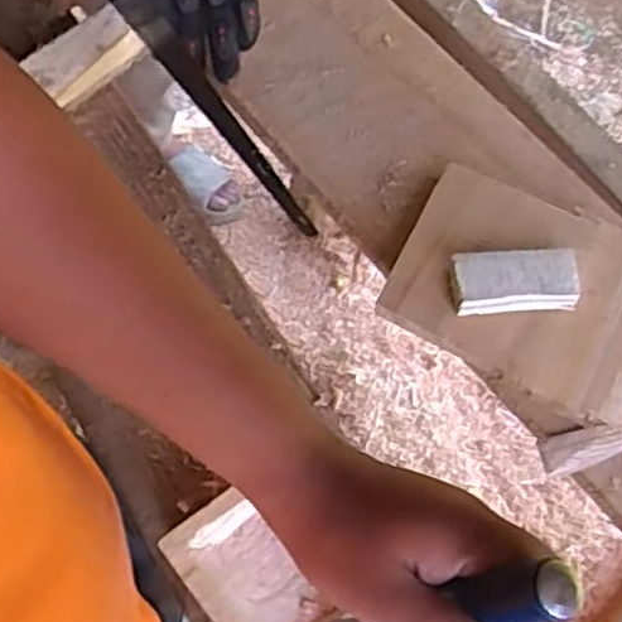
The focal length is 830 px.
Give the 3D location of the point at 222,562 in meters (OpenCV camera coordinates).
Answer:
(-0.054, 0.153, 0.504)

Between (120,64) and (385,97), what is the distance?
0.214 metres

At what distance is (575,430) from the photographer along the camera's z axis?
0.582 meters

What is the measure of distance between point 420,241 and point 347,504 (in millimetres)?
316

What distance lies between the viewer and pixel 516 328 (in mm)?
589

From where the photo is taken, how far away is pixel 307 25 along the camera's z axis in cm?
72.6

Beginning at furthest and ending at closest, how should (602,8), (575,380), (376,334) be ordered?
(602,8)
(376,334)
(575,380)

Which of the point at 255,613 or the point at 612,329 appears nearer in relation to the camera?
the point at 255,613

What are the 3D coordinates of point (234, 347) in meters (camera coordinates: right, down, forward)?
(-0.032, 0.015, 0.347)

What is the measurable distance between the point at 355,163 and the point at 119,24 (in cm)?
20.9

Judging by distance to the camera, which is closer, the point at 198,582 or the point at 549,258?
the point at 198,582

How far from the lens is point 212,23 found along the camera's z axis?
0.657m

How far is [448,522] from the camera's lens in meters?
0.335

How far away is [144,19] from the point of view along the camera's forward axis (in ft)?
2.088

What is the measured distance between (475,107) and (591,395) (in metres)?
0.262

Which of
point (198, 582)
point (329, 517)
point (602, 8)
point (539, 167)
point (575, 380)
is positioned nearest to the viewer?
point (329, 517)

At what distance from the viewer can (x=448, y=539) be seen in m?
0.331

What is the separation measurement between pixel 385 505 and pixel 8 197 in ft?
0.625

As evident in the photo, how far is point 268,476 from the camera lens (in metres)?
0.345

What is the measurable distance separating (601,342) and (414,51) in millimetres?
294

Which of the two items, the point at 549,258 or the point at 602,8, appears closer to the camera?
the point at 549,258

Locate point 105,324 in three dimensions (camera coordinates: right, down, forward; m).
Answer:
(-0.081, 0.006, 0.330)

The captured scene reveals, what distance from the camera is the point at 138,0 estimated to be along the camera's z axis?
0.631 m
